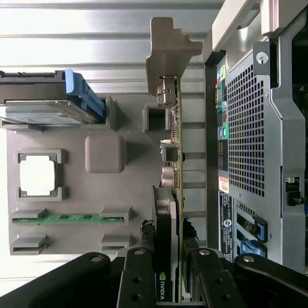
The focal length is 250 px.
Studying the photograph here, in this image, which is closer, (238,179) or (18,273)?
(238,179)

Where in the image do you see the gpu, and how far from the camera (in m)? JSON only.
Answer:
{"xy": [166, 204], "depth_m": 0.143}

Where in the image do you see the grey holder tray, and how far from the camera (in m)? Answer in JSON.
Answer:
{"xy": [137, 160], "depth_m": 0.335}

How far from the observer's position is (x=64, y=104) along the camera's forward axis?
0.187 m

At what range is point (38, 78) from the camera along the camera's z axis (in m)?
0.180

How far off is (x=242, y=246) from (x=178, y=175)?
11.2 centimetres

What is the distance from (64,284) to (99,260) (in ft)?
0.057

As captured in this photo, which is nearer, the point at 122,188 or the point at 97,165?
the point at 97,165

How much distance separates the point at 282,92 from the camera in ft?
0.607

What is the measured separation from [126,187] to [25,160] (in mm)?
130

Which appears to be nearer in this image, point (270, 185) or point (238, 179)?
point (270, 185)

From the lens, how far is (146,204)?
336 mm

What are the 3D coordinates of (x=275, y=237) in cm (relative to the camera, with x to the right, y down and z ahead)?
(8.7, 6.0, 17.9)

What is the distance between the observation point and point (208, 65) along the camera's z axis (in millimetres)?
321

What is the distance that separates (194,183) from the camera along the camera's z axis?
1.118ft

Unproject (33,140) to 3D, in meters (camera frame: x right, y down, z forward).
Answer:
(-0.156, -0.017, 0.328)

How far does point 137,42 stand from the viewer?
0.336 meters

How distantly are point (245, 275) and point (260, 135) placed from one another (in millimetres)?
134

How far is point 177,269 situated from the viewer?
0.132 m
